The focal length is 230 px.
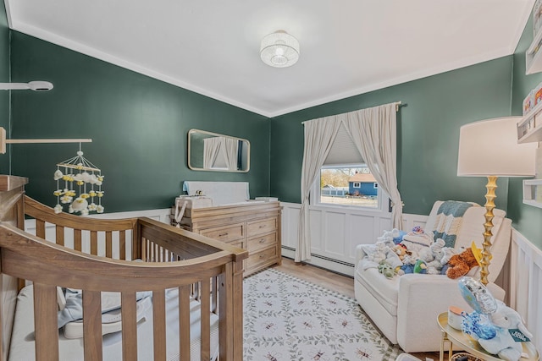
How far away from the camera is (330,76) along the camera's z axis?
2641 millimetres

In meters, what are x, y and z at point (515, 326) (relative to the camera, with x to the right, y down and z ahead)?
(1.19, 0.71, 1.14)

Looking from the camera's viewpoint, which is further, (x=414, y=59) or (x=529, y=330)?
(x=414, y=59)

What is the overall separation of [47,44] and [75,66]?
0.70 ft

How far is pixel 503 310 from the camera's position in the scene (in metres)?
1.17

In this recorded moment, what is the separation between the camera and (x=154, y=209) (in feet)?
8.50

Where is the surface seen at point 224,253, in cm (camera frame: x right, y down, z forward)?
(-20, 32, 101)

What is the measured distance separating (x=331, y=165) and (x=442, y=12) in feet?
6.39

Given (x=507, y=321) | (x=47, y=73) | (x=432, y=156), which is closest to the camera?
(x=507, y=321)

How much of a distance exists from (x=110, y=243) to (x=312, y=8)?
218 cm

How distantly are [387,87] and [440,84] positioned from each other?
529 mm

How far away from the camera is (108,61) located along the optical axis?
2.23 meters

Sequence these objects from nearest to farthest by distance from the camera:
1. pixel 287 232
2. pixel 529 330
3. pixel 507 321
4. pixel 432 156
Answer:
pixel 507 321 < pixel 529 330 < pixel 432 156 < pixel 287 232

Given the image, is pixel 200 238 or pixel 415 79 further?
pixel 415 79

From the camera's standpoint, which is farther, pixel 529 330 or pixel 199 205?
pixel 199 205

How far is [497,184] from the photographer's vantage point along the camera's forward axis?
2094 millimetres

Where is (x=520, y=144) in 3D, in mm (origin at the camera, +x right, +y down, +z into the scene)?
(1455, -212, 1359)

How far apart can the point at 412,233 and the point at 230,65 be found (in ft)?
8.09

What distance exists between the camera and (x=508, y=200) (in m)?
2.01

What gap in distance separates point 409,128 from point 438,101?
0.37 m

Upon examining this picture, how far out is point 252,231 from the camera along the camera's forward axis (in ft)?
10.0

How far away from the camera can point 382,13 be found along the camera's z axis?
1.64m

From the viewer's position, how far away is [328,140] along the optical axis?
10.6 ft
